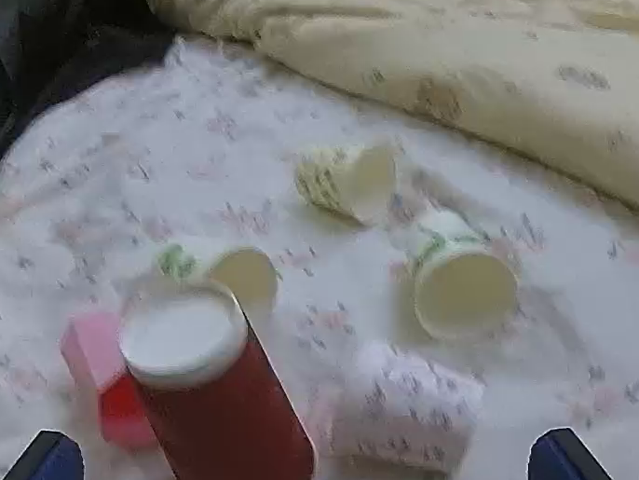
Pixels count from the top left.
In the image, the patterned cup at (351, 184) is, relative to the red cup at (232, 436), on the right.
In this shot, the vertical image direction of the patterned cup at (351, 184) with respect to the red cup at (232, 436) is up.
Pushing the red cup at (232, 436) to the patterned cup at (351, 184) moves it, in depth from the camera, farther
